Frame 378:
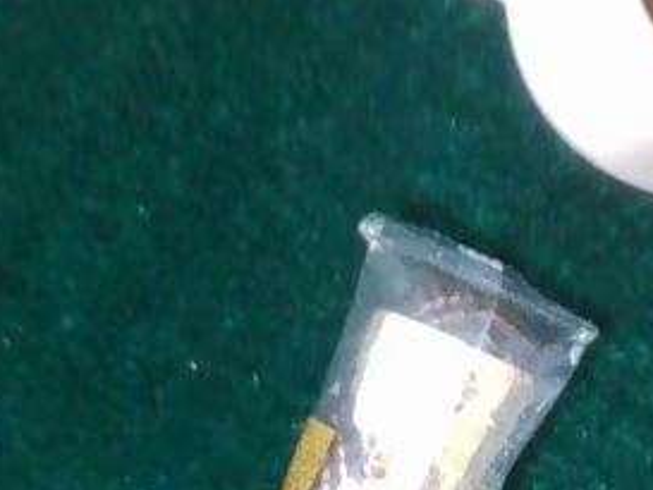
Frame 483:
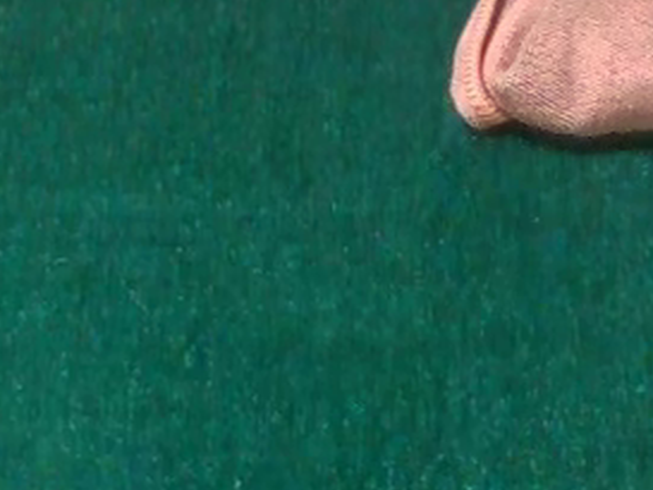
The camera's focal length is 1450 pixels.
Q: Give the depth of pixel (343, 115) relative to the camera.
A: 47.7 cm, roughly.
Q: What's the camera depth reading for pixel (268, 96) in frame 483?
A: Close to 48.3 cm.
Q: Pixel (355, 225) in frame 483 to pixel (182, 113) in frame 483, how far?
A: 7.3 cm or so.
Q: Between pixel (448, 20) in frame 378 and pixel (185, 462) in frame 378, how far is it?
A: Roughly 11.8 cm in a straight line.
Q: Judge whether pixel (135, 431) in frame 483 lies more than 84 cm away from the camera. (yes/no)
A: No.
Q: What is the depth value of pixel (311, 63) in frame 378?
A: It's about 33.1 cm away.
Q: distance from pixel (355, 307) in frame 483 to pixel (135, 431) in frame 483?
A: Best guess: 7.5 cm.
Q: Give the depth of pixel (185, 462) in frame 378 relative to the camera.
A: 33.6 cm from the camera.
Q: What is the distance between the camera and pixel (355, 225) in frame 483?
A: Roughly 45.2 cm from the viewpoint.
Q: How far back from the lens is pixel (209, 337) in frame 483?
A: Approximately 42.8 cm.
